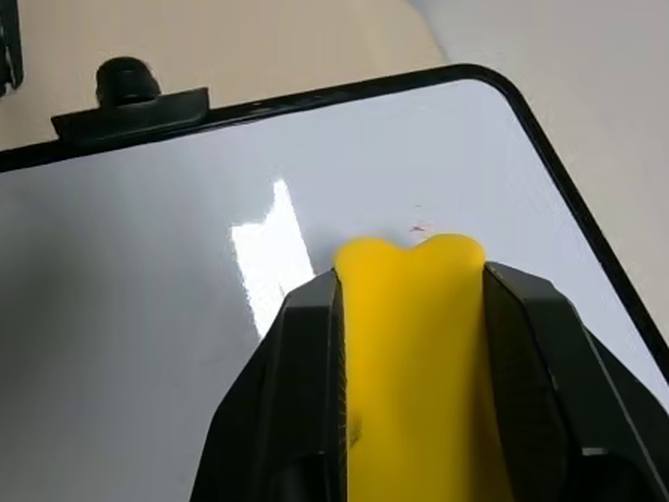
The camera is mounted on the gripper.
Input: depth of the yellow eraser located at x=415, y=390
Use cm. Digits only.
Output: 9.2
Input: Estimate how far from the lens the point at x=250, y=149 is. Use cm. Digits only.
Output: 12.7
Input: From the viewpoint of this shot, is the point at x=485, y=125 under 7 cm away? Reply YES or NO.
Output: NO
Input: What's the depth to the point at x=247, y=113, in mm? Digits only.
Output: 129
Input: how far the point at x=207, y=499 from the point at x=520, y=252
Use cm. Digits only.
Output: 8.9
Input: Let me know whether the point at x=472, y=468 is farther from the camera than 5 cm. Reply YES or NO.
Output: YES
